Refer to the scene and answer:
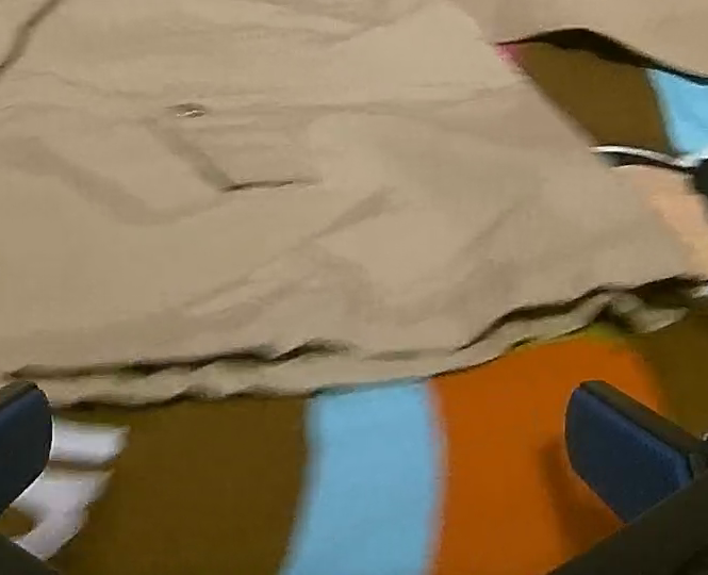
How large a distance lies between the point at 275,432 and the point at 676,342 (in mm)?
109

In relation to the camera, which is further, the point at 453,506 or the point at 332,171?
the point at 332,171

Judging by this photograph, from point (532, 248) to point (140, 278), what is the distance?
11.6 centimetres

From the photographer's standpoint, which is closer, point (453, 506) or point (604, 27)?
point (453, 506)

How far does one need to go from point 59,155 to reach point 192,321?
0.355 feet

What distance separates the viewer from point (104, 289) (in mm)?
224

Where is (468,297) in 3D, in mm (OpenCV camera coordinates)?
(32, 3, 219)

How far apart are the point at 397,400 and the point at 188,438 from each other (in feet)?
0.172

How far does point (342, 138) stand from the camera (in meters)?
0.271

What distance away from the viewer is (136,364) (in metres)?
0.200

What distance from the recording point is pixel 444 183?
0.258m

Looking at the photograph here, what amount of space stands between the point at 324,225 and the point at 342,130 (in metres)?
0.051

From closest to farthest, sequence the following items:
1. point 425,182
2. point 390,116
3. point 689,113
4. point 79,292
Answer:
point 79,292, point 425,182, point 390,116, point 689,113

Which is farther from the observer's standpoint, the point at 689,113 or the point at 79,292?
the point at 689,113

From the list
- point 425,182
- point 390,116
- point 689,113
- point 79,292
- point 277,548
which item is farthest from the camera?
point 689,113

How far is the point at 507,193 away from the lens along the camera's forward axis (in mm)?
254

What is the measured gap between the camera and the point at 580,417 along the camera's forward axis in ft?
0.421

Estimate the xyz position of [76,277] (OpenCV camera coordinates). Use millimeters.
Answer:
(-83, -2, 229)

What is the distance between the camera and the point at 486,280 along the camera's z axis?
0.732ft

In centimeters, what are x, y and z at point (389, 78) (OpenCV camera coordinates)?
(1.5, -8.6, 31.9)

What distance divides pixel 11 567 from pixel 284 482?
122 mm

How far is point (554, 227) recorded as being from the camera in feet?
0.785

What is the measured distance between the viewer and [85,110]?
310 mm
